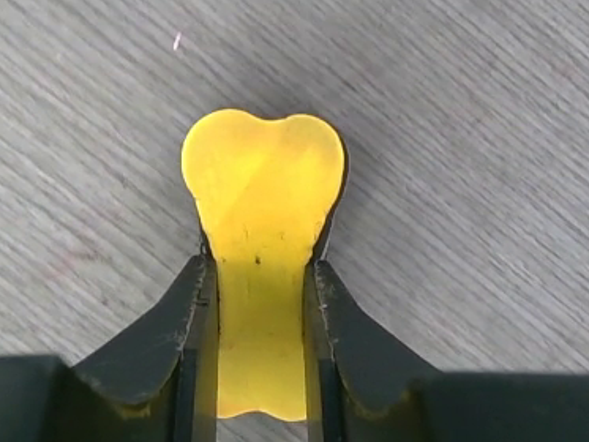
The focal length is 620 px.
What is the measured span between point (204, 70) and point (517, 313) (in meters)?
0.101

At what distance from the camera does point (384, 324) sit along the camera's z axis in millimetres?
162

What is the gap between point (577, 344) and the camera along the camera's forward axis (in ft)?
0.537

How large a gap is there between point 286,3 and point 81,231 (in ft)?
0.252

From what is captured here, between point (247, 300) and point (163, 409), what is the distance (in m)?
0.069

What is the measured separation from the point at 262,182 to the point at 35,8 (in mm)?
74

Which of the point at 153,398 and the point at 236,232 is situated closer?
the point at 153,398

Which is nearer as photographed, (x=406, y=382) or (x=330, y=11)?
(x=406, y=382)

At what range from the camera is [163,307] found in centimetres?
10.8

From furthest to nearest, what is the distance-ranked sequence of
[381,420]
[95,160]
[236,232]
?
[95,160], [236,232], [381,420]

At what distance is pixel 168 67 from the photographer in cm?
15.1

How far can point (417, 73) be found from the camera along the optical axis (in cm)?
15.3

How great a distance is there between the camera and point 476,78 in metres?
0.153

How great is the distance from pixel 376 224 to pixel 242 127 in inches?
1.88

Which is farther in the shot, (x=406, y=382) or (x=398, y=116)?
(x=398, y=116)

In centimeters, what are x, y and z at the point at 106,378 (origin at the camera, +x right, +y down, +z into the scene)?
(-2.3, 1.9, 7.6)

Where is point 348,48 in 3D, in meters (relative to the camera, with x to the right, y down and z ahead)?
(0.013, -0.043, 0.152)

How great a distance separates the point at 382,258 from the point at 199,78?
0.212ft

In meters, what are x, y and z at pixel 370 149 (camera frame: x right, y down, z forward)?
(0.019, -0.018, 0.155)

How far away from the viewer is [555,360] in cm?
16.4

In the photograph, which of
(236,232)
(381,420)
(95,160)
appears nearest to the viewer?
(381,420)

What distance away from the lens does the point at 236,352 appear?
137 millimetres

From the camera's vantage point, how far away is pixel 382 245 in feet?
0.521
